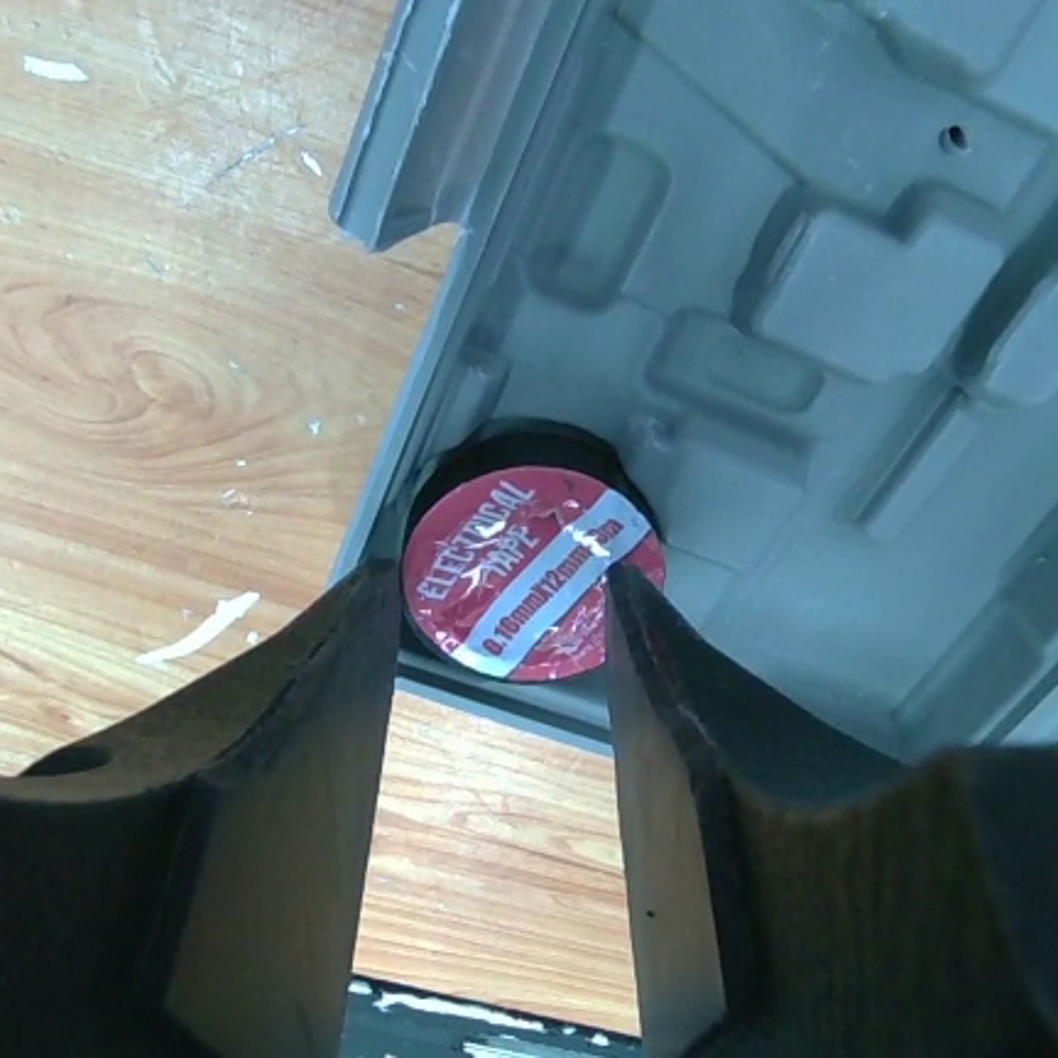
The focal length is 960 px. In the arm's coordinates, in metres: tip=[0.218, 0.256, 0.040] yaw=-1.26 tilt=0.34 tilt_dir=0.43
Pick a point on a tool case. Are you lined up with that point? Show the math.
Tool case: at (900, 206)
Spot straight below the gripper: (500, 588)
Error right in the picture ≈ 0.053 m
Error up in the picture ≈ 0.058 m
Picture right, in the arm's axes = (cos(yaw), sin(yaw)) = (cos(-1.26), sin(-1.26)) = (0.306, -0.952)
Picture up, in the arm's axes = (-sin(yaw), cos(yaw)) = (0.952, 0.306)
Move = error right × picture right + error up × picture up = 0.053 × (0.306, -0.952) + 0.058 × (0.952, 0.306) = (0.071, -0.033) m
Target = tip + move = (0.218, 0.256) + (0.071, -0.033) = (0.289, 0.223) m
Distance to move = √(0.071² + (-0.033)²) = 0.078 m
Lined up (within 0.02 m)? 0.078 ≥ 0.02, so no
